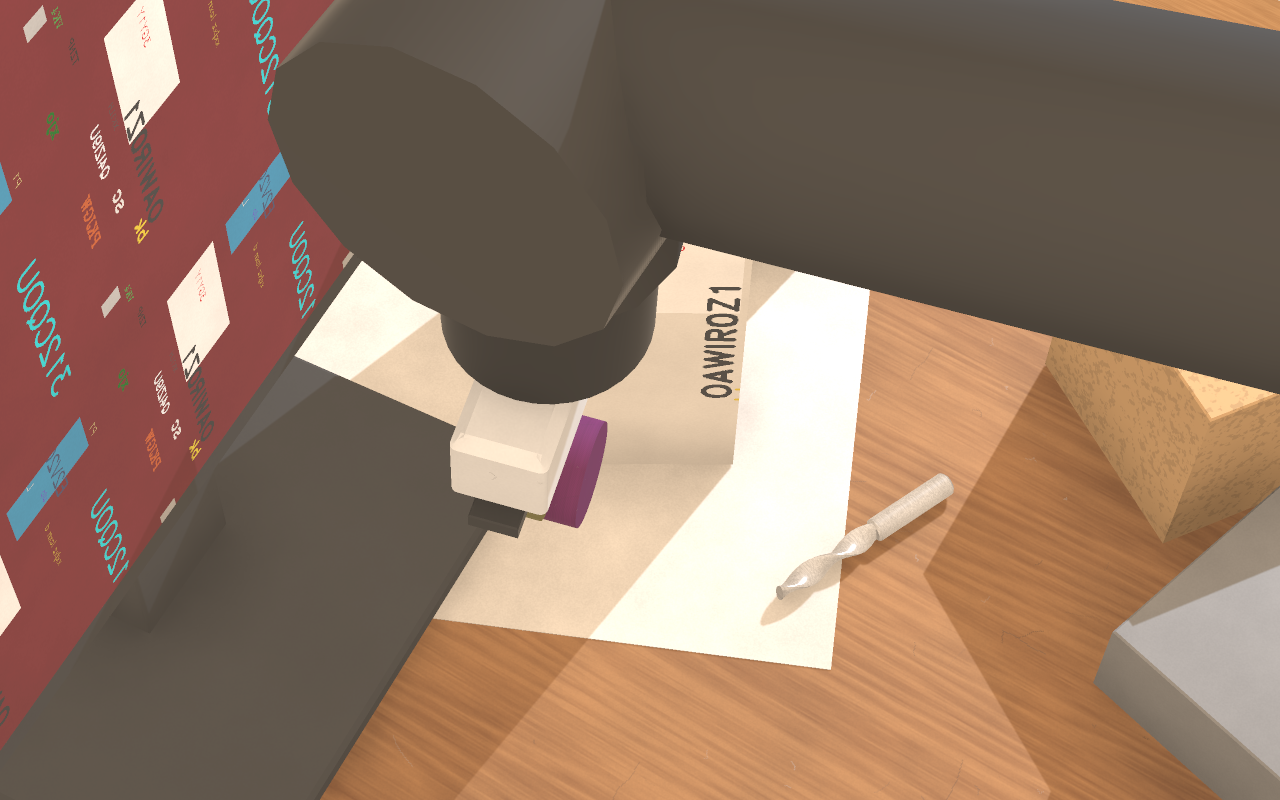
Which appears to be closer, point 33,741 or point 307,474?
point 33,741

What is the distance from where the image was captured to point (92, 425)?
79.3 centimetres

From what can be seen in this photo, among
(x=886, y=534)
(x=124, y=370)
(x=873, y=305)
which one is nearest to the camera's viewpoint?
(x=124, y=370)

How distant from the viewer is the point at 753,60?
565 millimetres

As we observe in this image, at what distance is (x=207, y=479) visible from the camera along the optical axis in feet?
3.036

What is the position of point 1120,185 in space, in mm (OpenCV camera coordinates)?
(103, -46, 522)

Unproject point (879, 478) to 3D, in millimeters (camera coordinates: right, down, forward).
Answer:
(97, 32, 990)

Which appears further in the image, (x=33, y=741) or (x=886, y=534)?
(x=886, y=534)

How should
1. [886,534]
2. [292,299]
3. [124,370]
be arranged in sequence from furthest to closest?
[886,534], [292,299], [124,370]

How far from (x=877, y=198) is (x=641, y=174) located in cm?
6.3

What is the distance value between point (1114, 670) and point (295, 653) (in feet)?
1.020

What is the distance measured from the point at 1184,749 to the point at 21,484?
1.438 feet

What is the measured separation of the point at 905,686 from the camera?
938 mm

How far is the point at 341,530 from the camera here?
96.0 centimetres

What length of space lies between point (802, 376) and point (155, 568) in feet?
0.918

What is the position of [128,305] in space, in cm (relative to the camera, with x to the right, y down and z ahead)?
(-16.4, -3.0, 78.3)

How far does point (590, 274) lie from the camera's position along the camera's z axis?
1.960 feet

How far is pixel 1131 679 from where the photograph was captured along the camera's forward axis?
0.915 metres

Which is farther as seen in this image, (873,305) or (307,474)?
(873,305)

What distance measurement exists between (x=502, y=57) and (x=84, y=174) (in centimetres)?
20.5

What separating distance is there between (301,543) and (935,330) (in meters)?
0.282

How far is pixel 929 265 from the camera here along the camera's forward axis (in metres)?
0.556

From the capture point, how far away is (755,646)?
3.104 feet
